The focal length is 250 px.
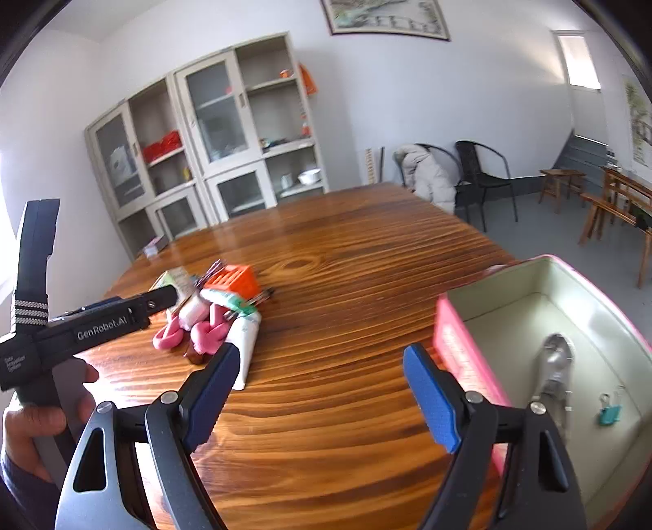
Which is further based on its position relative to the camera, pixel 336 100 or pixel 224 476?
pixel 336 100

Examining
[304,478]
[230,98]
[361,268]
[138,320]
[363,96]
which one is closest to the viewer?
[138,320]

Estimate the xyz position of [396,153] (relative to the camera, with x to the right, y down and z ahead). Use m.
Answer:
(0.586, -0.961, 1.710)

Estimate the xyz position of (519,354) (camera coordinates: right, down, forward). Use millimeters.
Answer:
(192, 73, 177)

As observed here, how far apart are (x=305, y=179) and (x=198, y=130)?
83.4 cm

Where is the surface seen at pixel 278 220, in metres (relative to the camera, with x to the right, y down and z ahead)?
(-0.112, -0.155, 0.658)

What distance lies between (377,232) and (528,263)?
0.956ft

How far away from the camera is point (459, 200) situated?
6.652ft

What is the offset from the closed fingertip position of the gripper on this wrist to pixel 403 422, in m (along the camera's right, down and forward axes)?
(0.065, 0.078, 0.040)

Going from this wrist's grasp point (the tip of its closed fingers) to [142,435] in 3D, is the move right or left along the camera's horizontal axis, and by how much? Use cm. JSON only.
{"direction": "left", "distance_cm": 6.1}

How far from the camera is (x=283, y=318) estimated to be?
0.313 meters

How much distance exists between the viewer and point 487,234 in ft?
5.618

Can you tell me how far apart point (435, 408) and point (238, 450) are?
0.589ft

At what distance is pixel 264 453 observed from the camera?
16.7 centimetres

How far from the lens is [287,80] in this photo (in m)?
1.272

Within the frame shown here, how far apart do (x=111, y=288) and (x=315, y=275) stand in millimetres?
684

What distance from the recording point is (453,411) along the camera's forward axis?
0.209ft

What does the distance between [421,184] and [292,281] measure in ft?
5.293

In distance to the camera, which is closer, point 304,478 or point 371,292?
point 304,478

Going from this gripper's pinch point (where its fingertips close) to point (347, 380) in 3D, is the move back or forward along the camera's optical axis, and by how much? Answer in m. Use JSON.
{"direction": "forward", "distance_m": 0.088}

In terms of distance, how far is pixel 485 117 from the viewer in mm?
1727

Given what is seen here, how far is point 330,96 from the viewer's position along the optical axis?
5.194 feet

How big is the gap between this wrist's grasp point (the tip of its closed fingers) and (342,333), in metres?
0.144

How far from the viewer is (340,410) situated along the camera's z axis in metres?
0.192

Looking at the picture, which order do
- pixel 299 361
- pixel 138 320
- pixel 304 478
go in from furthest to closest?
pixel 299 361 > pixel 304 478 > pixel 138 320

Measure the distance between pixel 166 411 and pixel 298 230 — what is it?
515mm

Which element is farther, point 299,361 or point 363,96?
point 363,96
